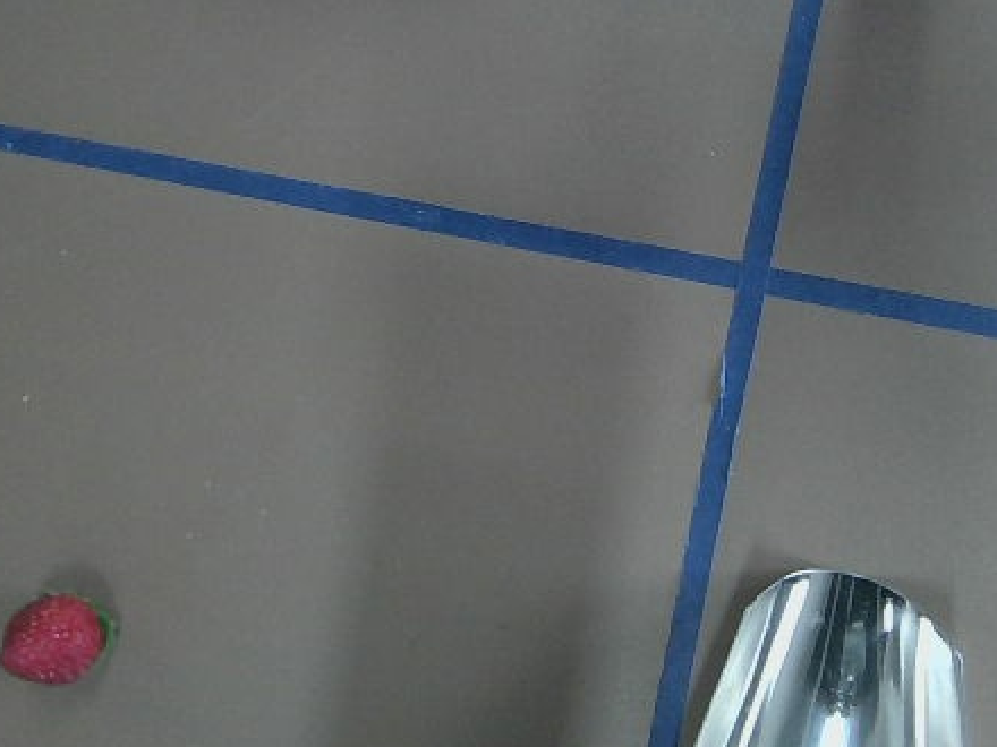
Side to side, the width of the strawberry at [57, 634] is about 32 mm.
